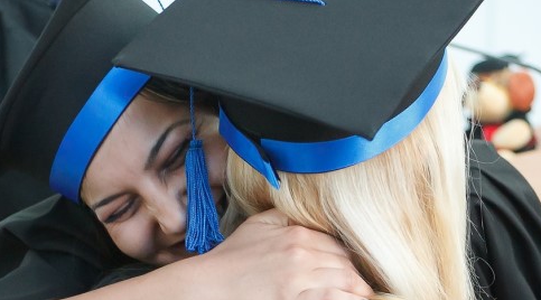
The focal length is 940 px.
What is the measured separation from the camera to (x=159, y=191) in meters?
1.06

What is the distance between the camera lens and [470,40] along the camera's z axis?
5397 mm

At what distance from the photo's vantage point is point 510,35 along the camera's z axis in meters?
5.34

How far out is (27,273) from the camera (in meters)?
1.11

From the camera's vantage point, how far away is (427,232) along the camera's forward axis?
98 cm

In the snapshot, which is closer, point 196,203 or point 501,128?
point 196,203

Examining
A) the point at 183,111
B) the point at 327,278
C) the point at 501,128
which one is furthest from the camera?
the point at 501,128

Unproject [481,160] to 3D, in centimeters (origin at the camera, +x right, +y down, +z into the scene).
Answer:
(26, 1, 117)

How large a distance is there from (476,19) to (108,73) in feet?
14.8

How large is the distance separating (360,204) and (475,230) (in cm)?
21

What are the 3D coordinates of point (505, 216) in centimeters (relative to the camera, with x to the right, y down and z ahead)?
(28, 8, 112)

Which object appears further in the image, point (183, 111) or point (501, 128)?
point (501, 128)

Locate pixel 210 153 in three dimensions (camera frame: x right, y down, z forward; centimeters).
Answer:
(-7, 0, 109)

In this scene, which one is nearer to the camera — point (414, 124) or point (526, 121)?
point (414, 124)

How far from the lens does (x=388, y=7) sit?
3.19 feet

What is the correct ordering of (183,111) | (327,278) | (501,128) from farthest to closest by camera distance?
(501,128), (183,111), (327,278)

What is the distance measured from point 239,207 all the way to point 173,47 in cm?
23

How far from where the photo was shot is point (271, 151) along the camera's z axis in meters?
0.96

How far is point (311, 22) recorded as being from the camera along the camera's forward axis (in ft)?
3.16

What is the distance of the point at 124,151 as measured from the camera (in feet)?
3.46

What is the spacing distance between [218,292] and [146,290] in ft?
0.27

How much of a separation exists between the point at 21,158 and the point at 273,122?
1.23ft

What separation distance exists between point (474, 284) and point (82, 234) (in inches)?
19.2
